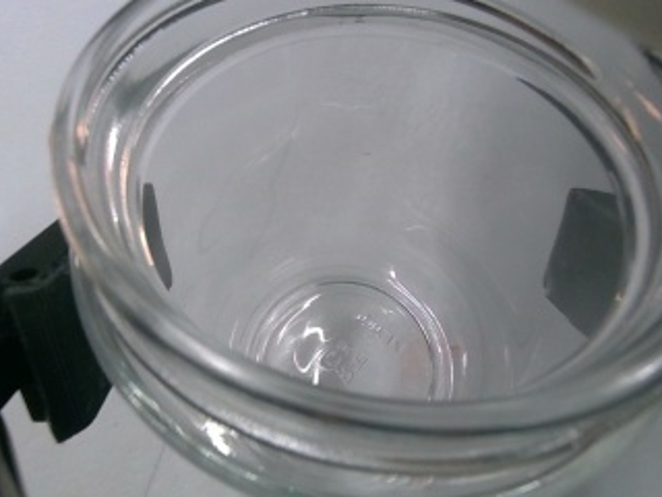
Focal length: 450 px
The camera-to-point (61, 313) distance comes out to 71 mm.
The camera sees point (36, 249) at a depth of 75 mm.
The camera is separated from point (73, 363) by 74 mm.
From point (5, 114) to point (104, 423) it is 184 mm.
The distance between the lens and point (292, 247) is 192 mm.
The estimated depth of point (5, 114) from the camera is 247 mm.
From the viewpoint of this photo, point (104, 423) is 176 mm away.
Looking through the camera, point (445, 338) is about 181 mm away.
